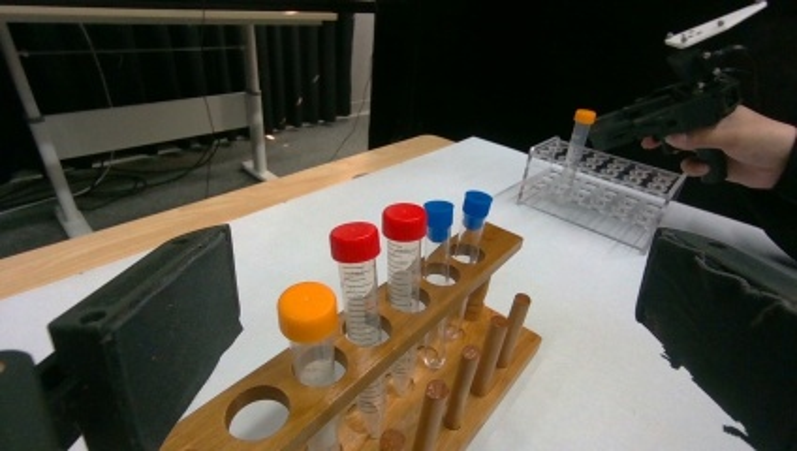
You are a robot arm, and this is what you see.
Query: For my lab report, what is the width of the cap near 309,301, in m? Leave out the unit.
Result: 0.022
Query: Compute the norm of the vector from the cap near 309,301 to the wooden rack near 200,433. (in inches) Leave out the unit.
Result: 2.3
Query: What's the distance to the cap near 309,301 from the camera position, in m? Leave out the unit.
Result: 0.159
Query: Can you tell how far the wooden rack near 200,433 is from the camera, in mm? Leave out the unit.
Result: 140
